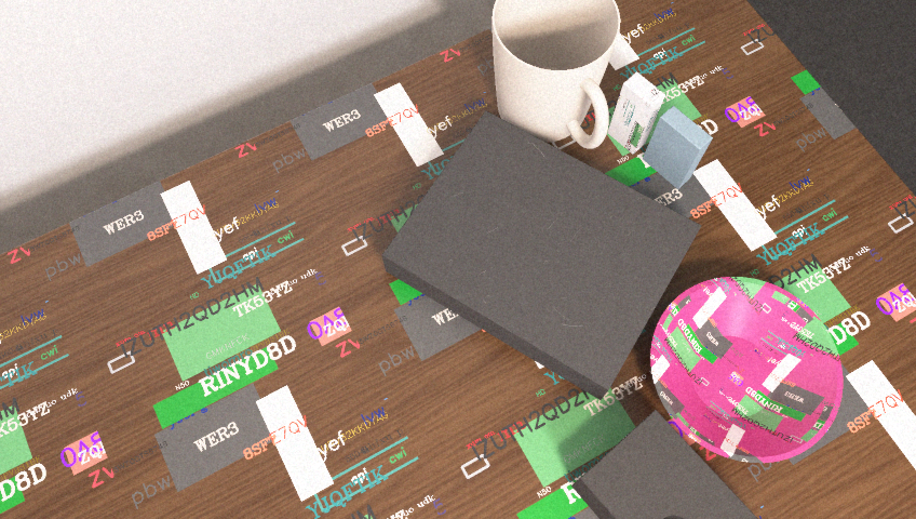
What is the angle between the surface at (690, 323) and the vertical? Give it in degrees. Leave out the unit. 48
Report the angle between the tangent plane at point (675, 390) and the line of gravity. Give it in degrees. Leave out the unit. 47
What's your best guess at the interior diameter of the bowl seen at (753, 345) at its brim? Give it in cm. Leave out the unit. 12.4
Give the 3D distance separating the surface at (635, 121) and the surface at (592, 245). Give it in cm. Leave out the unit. 10.9
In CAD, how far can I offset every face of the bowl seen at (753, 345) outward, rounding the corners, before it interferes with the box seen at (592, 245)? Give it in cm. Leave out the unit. 0.7
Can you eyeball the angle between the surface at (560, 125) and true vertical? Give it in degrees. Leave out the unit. 5
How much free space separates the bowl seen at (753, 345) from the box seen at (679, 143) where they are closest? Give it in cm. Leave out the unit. 8.9
